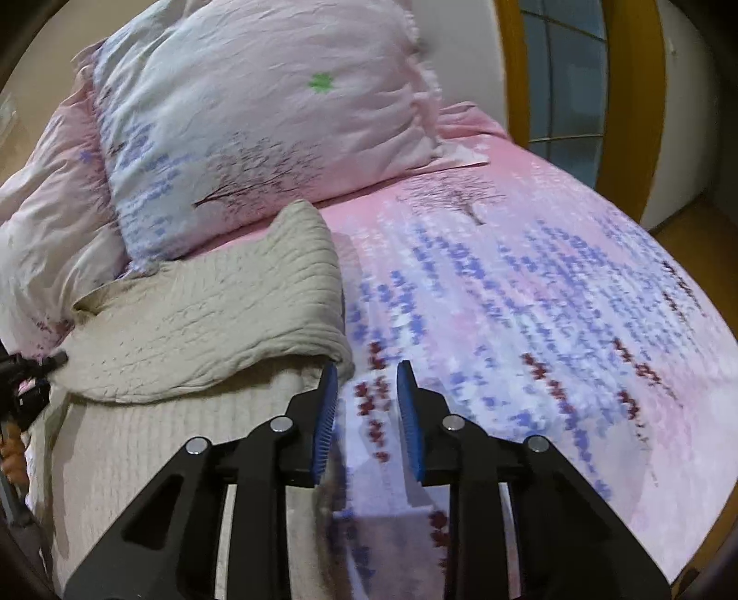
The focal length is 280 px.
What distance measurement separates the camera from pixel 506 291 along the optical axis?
0.166 m

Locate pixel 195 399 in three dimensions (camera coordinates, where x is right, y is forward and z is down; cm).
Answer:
(-11.6, 15.6, 6.5)

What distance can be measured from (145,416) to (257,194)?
0.223 meters

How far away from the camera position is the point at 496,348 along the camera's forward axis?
141mm

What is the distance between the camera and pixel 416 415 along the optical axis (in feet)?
0.287

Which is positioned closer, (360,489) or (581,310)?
(360,489)

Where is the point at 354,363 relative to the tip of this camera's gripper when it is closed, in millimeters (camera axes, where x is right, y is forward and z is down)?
(-9, 27, -2)

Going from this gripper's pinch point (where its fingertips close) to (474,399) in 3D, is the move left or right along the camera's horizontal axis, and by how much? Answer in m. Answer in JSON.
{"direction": "right", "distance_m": 0.050}

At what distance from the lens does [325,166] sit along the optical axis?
248mm

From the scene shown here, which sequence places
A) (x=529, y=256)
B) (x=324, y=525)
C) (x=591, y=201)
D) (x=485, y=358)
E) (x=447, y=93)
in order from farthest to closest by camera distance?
(x=447, y=93), (x=591, y=201), (x=529, y=256), (x=485, y=358), (x=324, y=525)

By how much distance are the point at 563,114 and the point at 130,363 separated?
1360 millimetres

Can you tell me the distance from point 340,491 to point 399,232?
18.9 cm

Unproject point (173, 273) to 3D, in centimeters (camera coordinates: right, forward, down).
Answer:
(-21.3, 25.6, -3.2)

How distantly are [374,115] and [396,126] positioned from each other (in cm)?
3.2

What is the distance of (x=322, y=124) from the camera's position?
22.3 cm

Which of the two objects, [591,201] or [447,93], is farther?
[447,93]

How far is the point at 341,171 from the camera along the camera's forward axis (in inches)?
10.11

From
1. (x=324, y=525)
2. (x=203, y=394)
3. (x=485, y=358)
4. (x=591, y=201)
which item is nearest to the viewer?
(x=324, y=525)

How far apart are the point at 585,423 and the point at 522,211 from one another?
0.612 ft

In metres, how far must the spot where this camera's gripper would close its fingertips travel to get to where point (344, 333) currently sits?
0.047

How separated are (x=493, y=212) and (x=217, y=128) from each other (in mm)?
265

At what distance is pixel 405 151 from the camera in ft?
0.911

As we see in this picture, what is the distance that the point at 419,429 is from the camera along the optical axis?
81mm

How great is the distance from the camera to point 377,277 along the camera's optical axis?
19.8cm

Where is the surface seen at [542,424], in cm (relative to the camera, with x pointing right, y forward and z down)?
(8.2, 10.7, 5.8)

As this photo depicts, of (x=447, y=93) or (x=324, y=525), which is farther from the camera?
(x=447, y=93)

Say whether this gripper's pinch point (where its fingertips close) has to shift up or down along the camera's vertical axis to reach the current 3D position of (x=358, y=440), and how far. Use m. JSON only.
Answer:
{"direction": "down", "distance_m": 0.030}
